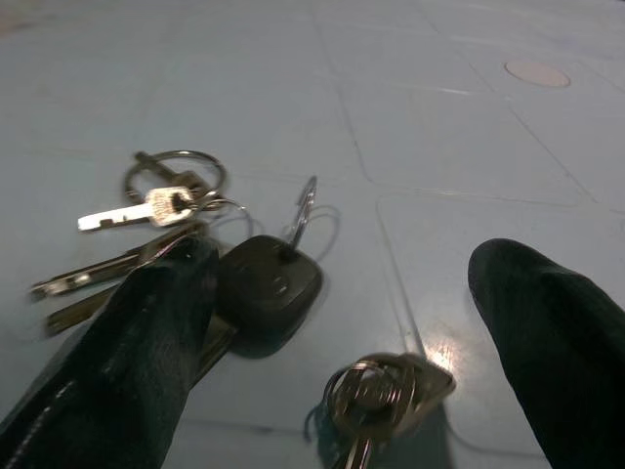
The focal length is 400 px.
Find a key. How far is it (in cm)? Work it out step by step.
Position in the image: (381, 396)
Edge pixels: (348, 366), (402, 433)
Apparent span = sqrt((402 - 348)^2 + (433 - 366)^2) = 86 px
True span: about 2.1 cm
Distance from the camera = focal length * true span / apparent span = 400 * 2.1 / 86 = 9.8 cm
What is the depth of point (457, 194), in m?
0.17
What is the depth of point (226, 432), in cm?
9.4
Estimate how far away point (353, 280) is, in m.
0.13
